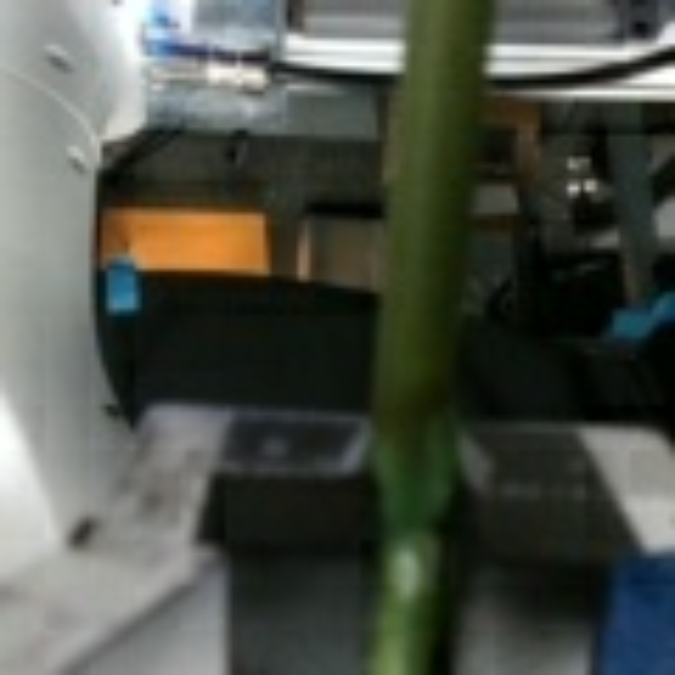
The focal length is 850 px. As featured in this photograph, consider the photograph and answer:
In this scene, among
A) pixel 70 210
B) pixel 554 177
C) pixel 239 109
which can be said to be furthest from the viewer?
pixel 554 177

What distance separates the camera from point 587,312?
1760mm

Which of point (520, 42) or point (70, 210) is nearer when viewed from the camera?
point (70, 210)

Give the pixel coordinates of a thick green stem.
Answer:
(424,340)

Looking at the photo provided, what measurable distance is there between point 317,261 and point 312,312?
1.114m

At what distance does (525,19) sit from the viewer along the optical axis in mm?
552

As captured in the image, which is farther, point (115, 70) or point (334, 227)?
point (334, 227)

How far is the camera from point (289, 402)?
1012 mm

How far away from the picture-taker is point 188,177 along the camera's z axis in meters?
2.090

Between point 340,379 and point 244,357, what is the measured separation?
0.395 ft

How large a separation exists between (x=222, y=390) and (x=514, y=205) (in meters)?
0.863

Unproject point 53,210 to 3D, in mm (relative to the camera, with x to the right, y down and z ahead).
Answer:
(-111, -55, 306)

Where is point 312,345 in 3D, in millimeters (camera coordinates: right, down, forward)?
(-64, -22, 1040)

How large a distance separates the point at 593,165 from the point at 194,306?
45.40 inches

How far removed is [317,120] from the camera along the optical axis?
1.597m

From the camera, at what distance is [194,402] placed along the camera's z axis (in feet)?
3.338

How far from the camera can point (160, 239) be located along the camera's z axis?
6.986 ft

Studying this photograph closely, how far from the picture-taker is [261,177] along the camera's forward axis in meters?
2.078
